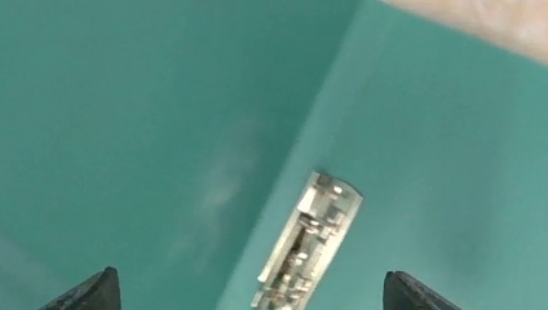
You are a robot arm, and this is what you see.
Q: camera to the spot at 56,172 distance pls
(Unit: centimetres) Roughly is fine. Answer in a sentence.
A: The spot at 56,172 sits 23 cm from the camera.
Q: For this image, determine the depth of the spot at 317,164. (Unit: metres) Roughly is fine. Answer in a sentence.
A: Looking through the camera, the spot at 317,164 is about 0.35 m away.
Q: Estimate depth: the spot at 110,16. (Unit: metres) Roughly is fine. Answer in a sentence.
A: The distance between the lens and the spot at 110,16 is 0.22 m.
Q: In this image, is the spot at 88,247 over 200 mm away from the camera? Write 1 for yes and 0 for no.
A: 1
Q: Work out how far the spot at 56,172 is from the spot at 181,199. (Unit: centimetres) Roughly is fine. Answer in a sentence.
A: Between the spot at 56,172 and the spot at 181,199, the distance is 8 cm.
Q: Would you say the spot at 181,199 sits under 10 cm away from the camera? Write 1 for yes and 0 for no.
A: 0
